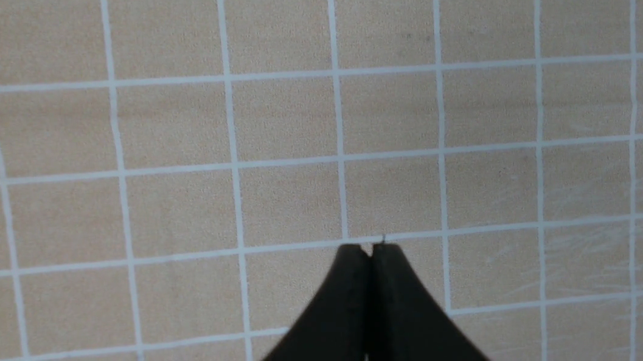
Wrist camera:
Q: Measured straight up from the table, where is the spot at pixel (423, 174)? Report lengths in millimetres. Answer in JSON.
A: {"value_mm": 0}
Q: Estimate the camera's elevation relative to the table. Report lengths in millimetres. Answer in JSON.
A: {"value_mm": 243}
